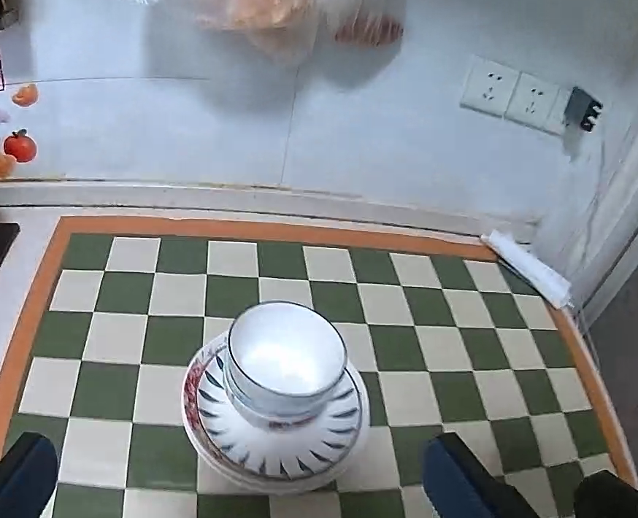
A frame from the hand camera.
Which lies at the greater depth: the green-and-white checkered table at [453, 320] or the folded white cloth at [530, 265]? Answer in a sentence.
Comparing the folded white cloth at [530, 265] and the green-and-white checkered table at [453, 320], the more distant object is the folded white cloth.
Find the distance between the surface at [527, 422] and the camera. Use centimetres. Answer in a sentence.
In camera coordinates, the surface at [527, 422] has a depth of 56.7 cm.
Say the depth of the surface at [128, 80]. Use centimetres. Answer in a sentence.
The surface at [128, 80] lies at roughly 58.9 cm from the camera.
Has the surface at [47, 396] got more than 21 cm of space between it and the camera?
Yes.
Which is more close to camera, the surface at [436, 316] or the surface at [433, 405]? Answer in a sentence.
Checking the surface at [436, 316] against the surface at [433, 405], the one with less depth is the surface at [433, 405].
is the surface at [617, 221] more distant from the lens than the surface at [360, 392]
Yes.
